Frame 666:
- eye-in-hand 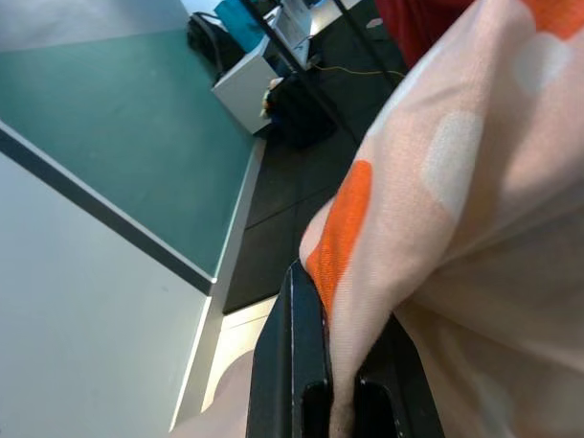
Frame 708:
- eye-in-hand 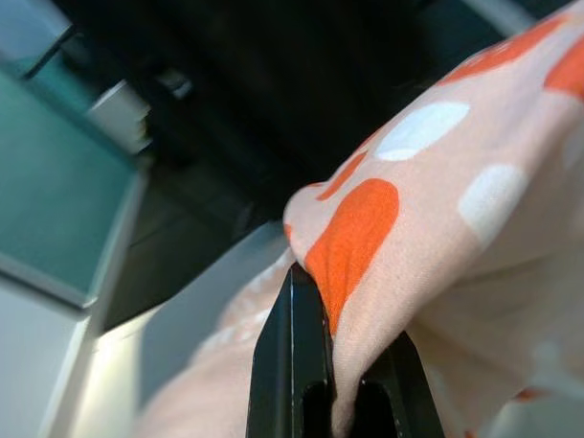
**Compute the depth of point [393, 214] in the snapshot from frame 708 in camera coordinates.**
Approximately 70 mm.

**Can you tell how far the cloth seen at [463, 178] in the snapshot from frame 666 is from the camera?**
Depth: 61 mm.

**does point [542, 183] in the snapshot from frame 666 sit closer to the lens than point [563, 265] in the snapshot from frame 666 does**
yes

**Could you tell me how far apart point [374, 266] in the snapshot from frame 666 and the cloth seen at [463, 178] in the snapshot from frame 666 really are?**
About 20 mm, straight-line.

